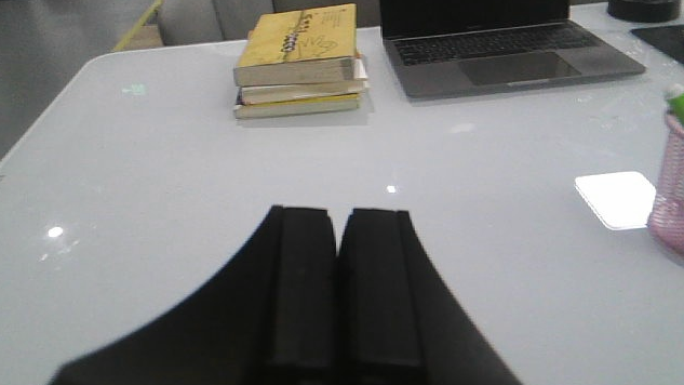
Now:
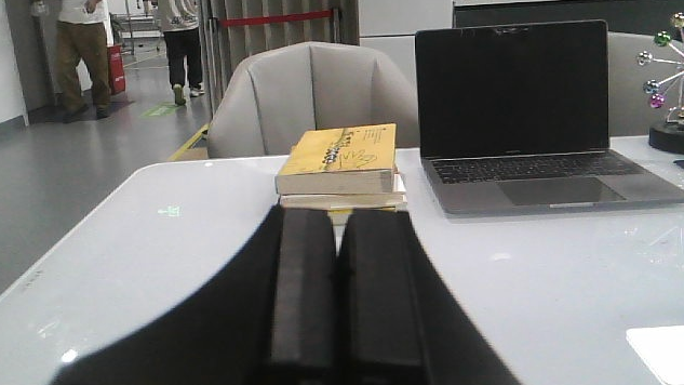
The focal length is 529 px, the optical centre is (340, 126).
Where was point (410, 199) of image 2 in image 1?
[371, 84]
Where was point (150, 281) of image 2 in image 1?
[116, 181]
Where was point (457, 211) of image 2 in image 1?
[418, 94]
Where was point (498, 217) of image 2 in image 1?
[457, 98]
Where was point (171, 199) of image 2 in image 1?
[127, 93]
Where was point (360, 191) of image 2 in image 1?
[321, 80]
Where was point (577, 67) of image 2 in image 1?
out of view
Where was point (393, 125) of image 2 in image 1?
[353, 6]
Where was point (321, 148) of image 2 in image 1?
[279, 35]
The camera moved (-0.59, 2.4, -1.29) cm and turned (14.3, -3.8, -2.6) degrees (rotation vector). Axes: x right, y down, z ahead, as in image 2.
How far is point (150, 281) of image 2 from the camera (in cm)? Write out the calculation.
Match in image 1: (116, 181)
Lens distortion: small
Without the rotation = (116, 181) rotated by (-14.3, 3.8, 2.6) degrees = (140, 308)
Disparity in y = 308 - 281 = 27 px
Pixels from centre = 308 - 126 = 182 px
Depth = (focal length * move down - pixels from centre * move ahead) / disparity = (529 * 2.4 - 182 * (-1.29)) / 27 = (1269.6 - (-234.78)) / 27 = 1504.38 / 27 = 55.7 cm
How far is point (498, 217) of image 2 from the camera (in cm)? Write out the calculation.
Match in image 1: (457, 98)
Lens distortion: small
Without the rotation = (457, 98) rotated by (-14.3, 3.8, 2.6) degrees = (495, 239)
Disparity in y = 239 - 217 = 22 px
Pixels from centre = 239 - 126 = 113 px
Depth = (focal length * move down - pixels from centre * move ahead) / disparity = (529 * 2.4 - 113 * (-1.29)) / 22 = (1269.6 - (-145.77)) / 22 = 1415.37 / 22 = 64.3 cm
